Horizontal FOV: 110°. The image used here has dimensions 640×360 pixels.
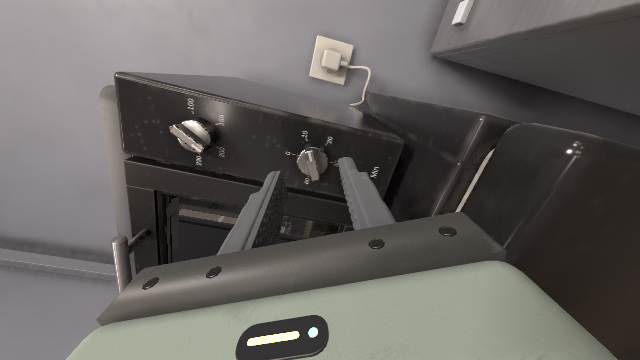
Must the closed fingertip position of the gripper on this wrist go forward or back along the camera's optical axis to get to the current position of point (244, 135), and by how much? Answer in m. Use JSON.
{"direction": "forward", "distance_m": 0.033}

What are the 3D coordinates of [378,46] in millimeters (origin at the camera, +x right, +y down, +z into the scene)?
(131, -298, 508)

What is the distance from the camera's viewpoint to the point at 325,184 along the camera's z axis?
24.2 cm

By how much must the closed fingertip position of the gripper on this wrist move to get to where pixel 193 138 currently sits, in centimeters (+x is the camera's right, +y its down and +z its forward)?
(-10.3, -3.4, 1.0)

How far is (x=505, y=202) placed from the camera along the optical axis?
0.134 metres

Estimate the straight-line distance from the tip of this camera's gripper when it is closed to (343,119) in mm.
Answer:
107

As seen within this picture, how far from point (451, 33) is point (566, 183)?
45.2 centimetres

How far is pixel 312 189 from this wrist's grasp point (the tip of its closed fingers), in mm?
60

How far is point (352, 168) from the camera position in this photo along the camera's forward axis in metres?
0.154

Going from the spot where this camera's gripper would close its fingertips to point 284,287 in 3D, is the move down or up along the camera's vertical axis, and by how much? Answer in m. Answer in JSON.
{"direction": "down", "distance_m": 0.030}

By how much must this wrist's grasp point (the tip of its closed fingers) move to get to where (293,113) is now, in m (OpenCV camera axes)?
(-0.019, -0.061, 0.030)

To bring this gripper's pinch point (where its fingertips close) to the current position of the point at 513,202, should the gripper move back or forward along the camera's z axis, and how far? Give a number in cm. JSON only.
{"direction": "back", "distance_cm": 5.6}

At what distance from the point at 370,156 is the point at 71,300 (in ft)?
2.781

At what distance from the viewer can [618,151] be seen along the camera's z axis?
0.351ft

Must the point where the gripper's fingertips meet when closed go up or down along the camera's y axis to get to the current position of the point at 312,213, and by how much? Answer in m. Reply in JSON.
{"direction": "down", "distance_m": 0.039}

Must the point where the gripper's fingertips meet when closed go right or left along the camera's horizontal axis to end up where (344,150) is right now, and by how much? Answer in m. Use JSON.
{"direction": "right", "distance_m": 0.031}

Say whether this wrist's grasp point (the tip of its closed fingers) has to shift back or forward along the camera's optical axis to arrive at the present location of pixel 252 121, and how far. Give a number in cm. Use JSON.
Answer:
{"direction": "forward", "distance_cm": 2.8}

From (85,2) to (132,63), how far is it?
125 mm

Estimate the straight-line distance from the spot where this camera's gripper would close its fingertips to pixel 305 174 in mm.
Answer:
38

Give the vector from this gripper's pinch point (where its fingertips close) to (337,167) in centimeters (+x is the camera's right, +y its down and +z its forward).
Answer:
(2.4, -1.1, 4.9)
